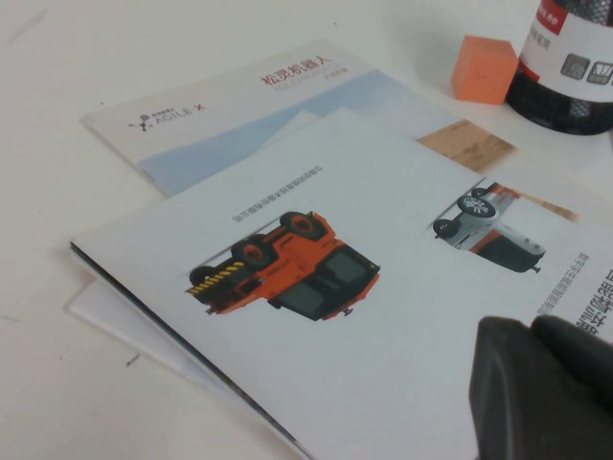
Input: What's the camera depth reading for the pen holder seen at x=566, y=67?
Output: 394 millimetres
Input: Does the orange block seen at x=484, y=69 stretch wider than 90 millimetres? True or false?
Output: false
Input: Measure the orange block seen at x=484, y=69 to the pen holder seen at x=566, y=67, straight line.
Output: 57 millimetres
